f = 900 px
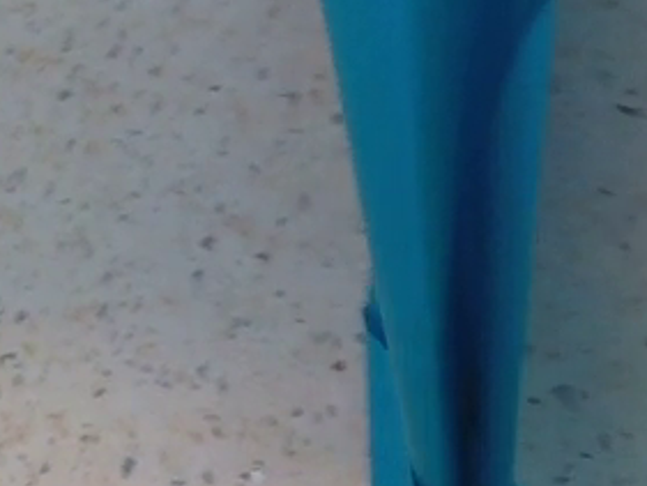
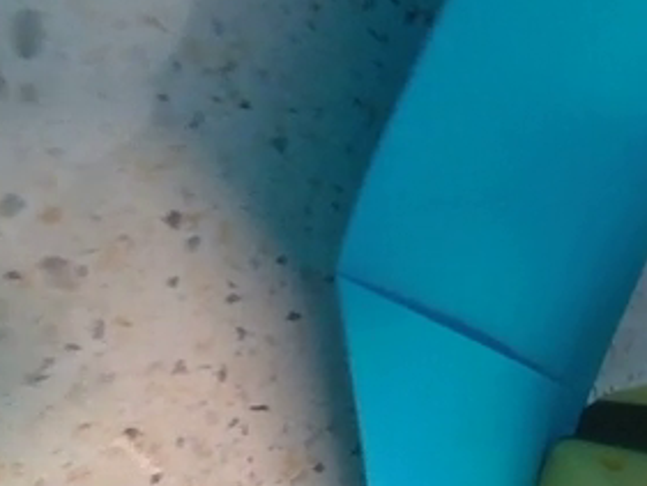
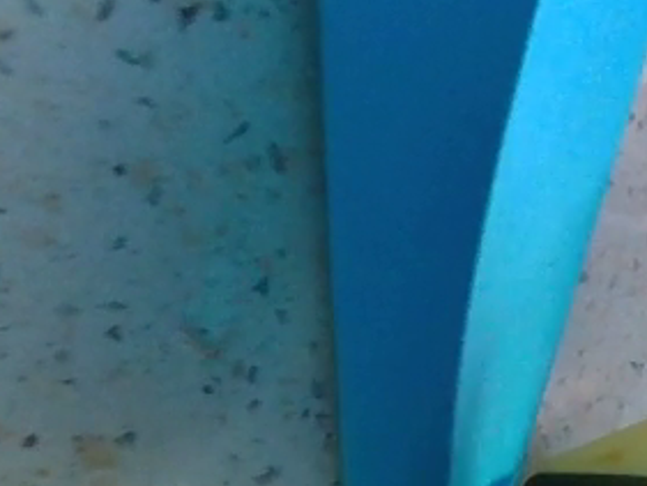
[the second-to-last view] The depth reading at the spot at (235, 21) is 5.0 inches.
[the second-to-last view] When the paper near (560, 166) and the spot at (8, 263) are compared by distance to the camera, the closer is the spot at (8, 263).
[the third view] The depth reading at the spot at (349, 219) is 4.3 inches.
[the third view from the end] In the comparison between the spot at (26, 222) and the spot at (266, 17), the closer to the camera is the spot at (266, 17).
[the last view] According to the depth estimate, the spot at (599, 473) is 5.5 inches from the camera.
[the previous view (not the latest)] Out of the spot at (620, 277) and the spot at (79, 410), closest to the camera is the spot at (79, 410).
